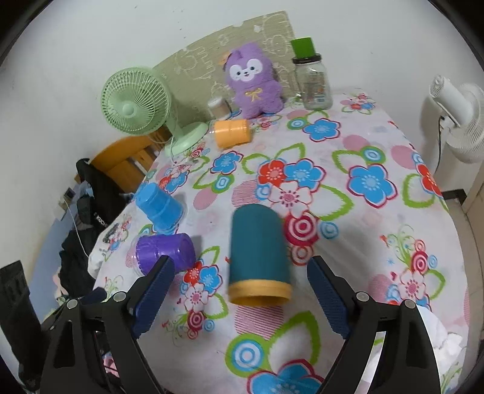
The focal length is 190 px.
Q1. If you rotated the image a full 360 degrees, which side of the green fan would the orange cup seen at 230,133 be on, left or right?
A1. Right.

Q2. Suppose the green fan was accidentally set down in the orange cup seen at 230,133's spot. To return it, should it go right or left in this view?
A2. Left.

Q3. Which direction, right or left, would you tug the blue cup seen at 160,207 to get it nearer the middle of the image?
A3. Right.

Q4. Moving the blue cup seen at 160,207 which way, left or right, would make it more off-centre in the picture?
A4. Left.

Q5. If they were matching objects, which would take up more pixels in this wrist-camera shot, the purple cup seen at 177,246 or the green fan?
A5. The purple cup.

